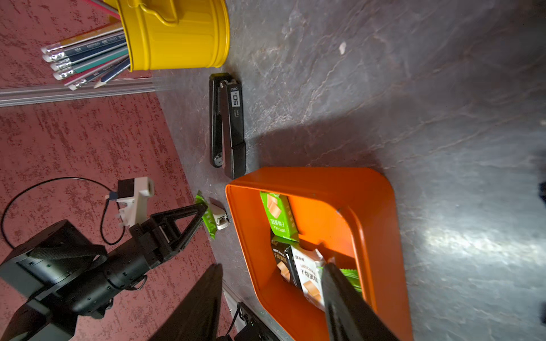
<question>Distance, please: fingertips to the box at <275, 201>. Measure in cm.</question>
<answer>I estimate 15.4 cm.</answer>
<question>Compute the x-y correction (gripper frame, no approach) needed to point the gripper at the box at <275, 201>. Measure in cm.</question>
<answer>The gripper should go 0.6 cm right and 6.1 cm down.</answer>
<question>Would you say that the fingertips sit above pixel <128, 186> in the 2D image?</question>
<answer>No.</answer>
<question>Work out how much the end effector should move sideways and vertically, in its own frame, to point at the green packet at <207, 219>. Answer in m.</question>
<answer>It's 0.119 m left and 0.155 m down.</answer>
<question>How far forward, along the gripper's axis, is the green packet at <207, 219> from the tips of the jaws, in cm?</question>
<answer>21.8 cm.</answer>
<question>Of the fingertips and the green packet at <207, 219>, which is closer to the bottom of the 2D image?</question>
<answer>The fingertips are nearer the bottom of the 2D image than the green packet at <207, 219>.</answer>
